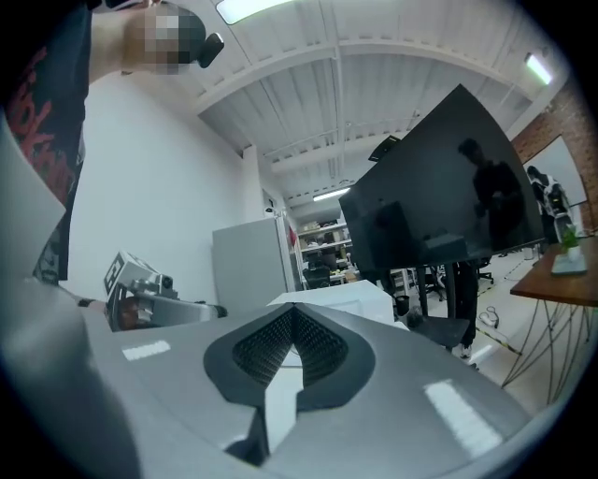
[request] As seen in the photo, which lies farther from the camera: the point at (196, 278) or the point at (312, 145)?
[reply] The point at (312, 145)
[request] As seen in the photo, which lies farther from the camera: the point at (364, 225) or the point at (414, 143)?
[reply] The point at (364, 225)
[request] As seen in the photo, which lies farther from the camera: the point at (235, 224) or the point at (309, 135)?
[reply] The point at (309, 135)
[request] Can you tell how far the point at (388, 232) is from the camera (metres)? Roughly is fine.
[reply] Roughly 0.85 m
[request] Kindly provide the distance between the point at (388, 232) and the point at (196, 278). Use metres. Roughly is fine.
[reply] Roughly 1.37 m
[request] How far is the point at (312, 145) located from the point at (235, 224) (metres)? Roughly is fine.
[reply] Roughly 1.77 m
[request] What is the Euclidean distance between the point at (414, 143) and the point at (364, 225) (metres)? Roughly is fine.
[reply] Roughly 0.67 m
